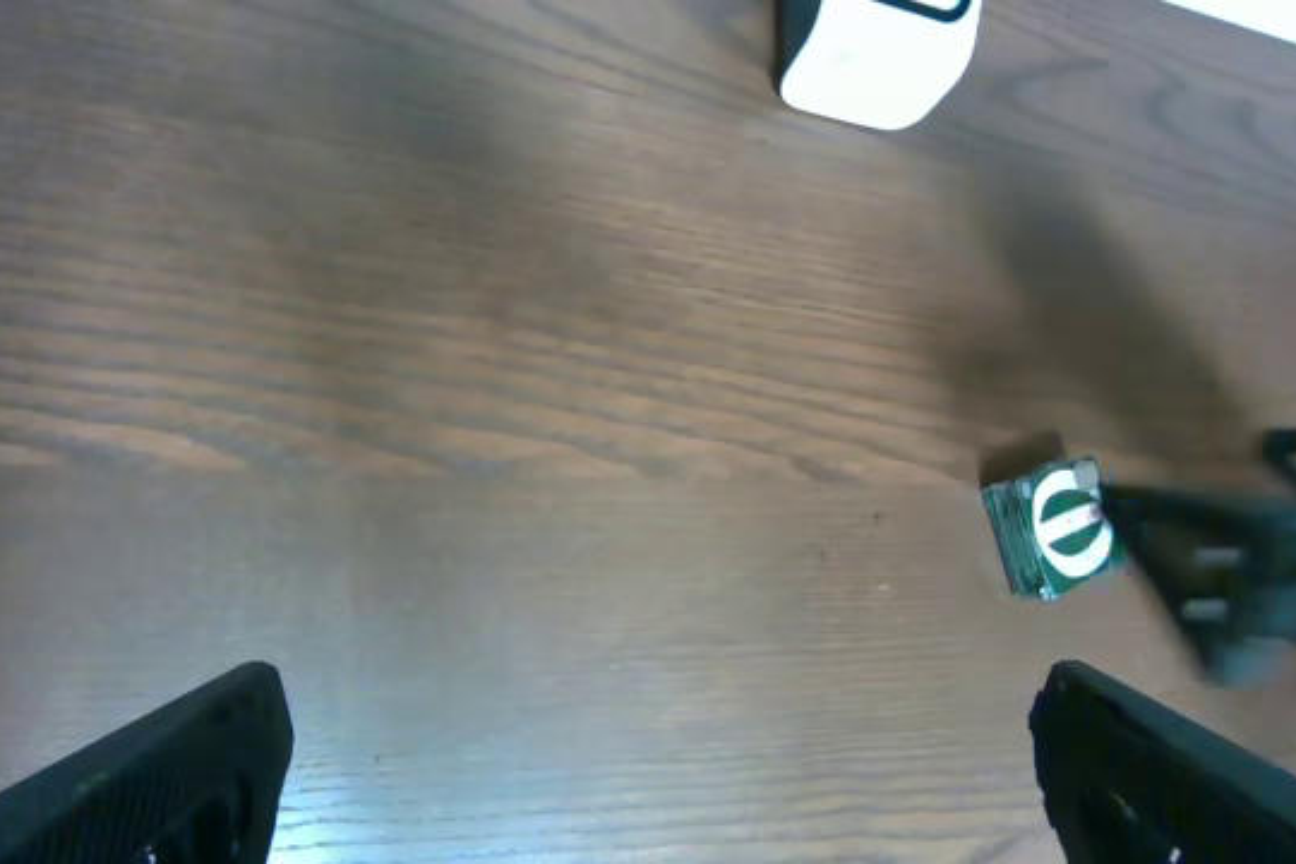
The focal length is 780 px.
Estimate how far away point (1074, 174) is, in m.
0.49
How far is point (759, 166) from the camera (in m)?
0.41
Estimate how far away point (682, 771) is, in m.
0.34
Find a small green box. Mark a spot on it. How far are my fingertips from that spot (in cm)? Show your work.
Where the fingertips would meet: at (646, 709), depth: about 9.5 cm
Small green box: at (1057, 538), depth: about 40.3 cm
Ahead = object depth - fingertip depth = 40.3 - 9.5 = 30.8 cm
Right of the fingertips: about 21.0 cm
Down from the fingertips: about 2.1 cm
Straight-line distance = sqrt(ahead^2 + right^2 + down^2) = sqrt(30.8^2 + 21.0^2 + 2.1^2) = 37.3 cm
